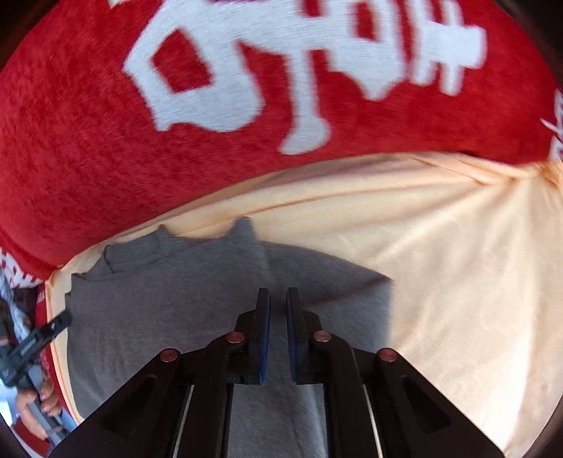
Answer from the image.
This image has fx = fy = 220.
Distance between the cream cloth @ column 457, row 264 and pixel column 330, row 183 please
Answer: 13.1 cm
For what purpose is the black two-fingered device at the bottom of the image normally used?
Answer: Gripping and picking up objects
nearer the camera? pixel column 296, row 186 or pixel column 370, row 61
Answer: pixel column 370, row 61
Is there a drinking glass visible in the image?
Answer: No, there is not.
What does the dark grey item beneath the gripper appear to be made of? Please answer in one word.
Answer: Fabric
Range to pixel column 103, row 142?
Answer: 10.1 cm
